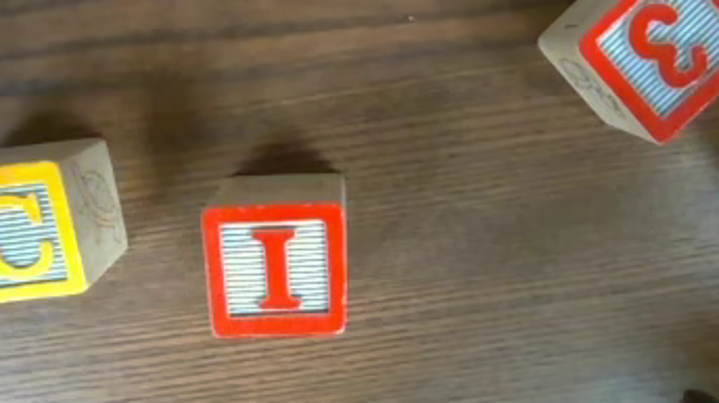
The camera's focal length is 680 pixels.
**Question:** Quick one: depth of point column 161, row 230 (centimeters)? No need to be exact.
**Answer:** I'd estimate 18 centimeters.

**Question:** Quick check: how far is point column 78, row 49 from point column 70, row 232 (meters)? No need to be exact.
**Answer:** I get 0.05 meters.

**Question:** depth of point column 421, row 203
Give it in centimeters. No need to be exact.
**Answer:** The depth is 18 centimeters.

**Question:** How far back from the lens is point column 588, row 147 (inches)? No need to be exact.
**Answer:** I'd say 7 inches.

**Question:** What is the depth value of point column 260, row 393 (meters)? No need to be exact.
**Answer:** I'd estimate 0.19 meters.

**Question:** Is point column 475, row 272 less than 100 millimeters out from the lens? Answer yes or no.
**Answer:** no

